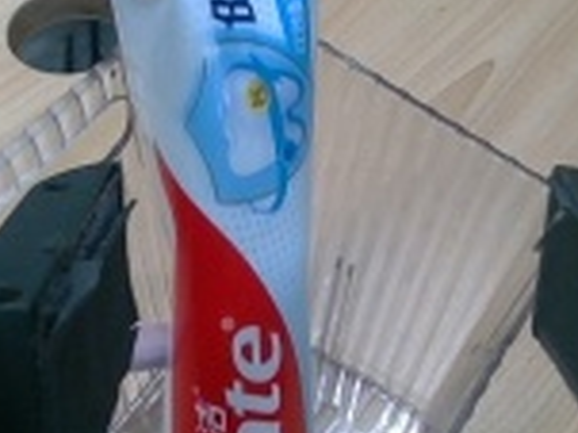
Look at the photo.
whats closer to the camera the spot at (x=491, y=205) or the spot at (x=491, y=70)
Tell me briefly.
=> Pretty sure it's the spot at (x=491, y=205).
Estimate the distance between the camera and the spot at (x=415, y=408). (Unit: centimeters) Tell me briefly.
=> I'd say 22.9 cm.
what is distance of the spot at (x=208, y=155) to the camera
(Unit: centimeters) Tell me briefly.
=> 13.8 cm.
What is the depth value of the spot at (x=419, y=63) (centimeters)? Tell me briefly.
=> It's about 32.4 cm away.
The spot at (x=480, y=93) is how far from the spot at (x=491, y=205) (centimeters)? Tell me briefly.
=> About 16.1 cm.
Does the spot at (x=480, y=93) lie farther from the camera than the spot at (x=174, y=262)? Yes or no?
=> Yes
